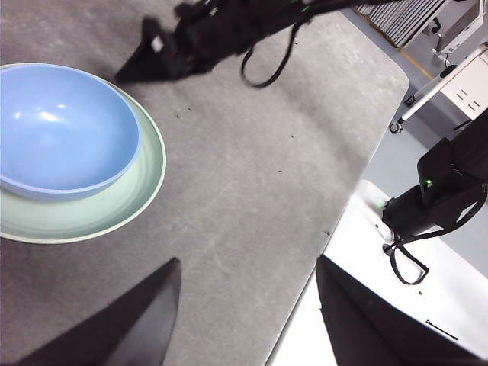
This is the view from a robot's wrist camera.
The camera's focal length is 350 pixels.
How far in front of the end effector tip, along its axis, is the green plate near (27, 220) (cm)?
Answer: 15.3 cm.
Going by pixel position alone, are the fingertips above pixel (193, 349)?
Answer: Yes.
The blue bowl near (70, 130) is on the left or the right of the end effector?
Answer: Left.
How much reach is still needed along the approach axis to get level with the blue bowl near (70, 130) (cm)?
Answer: 24.5 cm.
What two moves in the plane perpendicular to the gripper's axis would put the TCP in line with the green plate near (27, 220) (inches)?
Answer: Left: 7.2 in, down: 2.3 in.
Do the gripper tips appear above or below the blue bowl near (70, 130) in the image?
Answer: Below.
